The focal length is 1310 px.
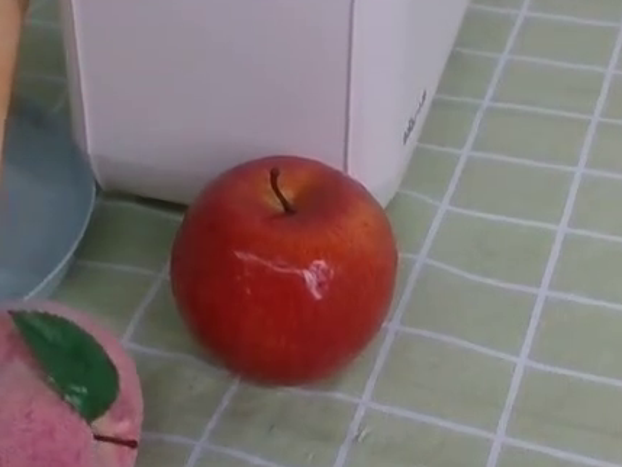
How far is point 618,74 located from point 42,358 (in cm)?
33.5

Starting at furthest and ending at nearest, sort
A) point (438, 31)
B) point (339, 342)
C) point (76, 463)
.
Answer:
point (438, 31) > point (339, 342) > point (76, 463)

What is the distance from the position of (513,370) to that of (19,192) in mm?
222

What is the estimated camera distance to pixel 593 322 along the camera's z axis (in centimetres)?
50.7

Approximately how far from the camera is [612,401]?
476 millimetres

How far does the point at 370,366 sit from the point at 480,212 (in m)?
0.100

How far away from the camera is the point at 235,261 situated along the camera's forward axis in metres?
0.438

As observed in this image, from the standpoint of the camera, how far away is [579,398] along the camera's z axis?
0.478m

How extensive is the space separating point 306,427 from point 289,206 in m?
0.082

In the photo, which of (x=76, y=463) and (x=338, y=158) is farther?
(x=338, y=158)

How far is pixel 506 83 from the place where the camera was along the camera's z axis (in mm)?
627

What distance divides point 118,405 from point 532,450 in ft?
0.477

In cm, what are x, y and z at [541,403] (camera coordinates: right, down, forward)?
(8.1, 6.1, 47.6)

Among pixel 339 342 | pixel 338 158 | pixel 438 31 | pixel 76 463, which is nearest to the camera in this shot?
pixel 76 463

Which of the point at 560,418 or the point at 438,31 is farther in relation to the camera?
the point at 438,31

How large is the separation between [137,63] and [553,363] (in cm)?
18.8

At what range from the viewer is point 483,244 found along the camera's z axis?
0.542 m

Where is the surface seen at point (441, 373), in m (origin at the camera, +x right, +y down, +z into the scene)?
(0.048, 0.051, 0.487)

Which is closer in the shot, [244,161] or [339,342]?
[339,342]

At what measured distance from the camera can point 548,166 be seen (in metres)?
0.580

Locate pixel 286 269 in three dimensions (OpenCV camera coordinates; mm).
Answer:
(-8, 12, 434)

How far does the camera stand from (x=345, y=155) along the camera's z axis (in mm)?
488

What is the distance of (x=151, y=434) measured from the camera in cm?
46.7
